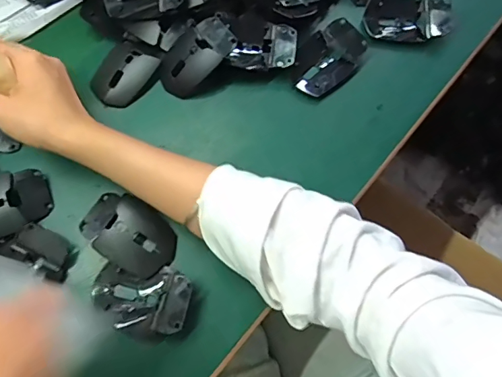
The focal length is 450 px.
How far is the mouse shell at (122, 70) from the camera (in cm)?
44.3
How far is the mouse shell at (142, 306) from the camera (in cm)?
36.0
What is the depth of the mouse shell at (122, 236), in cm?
38.2
